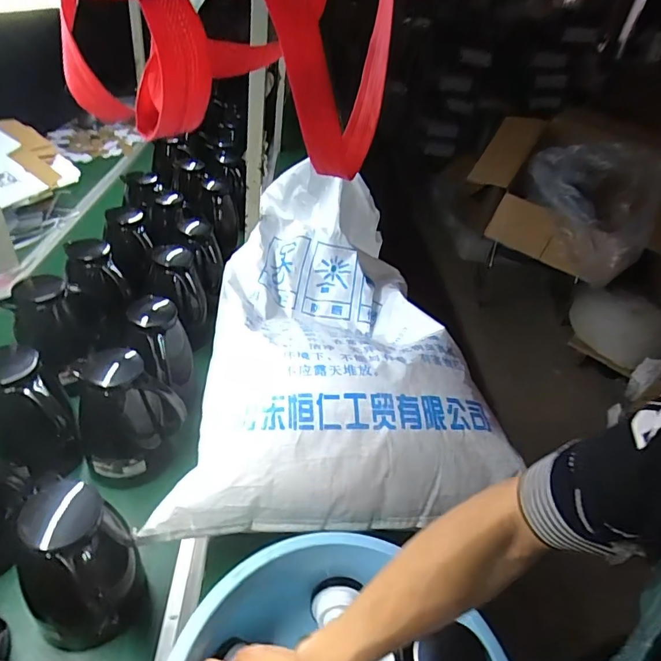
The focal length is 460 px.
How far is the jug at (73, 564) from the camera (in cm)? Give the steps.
Opposite edges: (80, 480), (80, 651)
Actual size ≈ 20.4 cm
Size in pixels = 651 - 480 = 171 px
Depth = focal length · actual size / size in pixels = 460 · 20.4 / 171 = 54.9 cm
